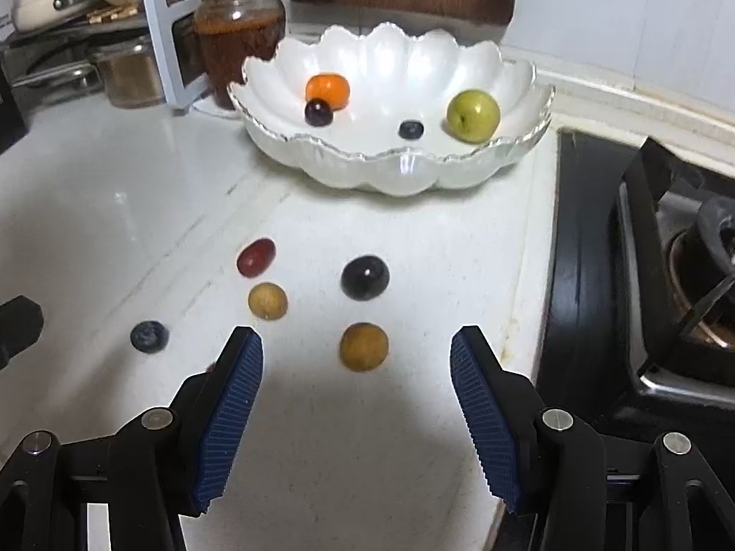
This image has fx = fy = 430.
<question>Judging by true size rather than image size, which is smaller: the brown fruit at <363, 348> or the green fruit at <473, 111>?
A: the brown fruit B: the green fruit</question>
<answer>A</answer>
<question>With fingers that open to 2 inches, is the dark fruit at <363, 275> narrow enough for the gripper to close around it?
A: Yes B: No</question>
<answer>A</answer>
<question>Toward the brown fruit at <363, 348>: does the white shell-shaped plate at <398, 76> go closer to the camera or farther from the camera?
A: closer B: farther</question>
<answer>A</answer>
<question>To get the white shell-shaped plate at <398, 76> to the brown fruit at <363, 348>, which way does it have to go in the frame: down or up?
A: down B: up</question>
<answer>A</answer>
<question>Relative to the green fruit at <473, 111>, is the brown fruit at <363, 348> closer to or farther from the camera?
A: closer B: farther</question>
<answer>A</answer>
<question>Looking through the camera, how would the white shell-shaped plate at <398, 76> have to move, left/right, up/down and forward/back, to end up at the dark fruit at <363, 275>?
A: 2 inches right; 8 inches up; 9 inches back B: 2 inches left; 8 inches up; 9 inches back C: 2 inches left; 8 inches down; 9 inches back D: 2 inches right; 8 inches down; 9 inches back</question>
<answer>C</answer>
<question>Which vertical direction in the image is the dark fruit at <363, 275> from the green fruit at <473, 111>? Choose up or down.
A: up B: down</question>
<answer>B</answer>
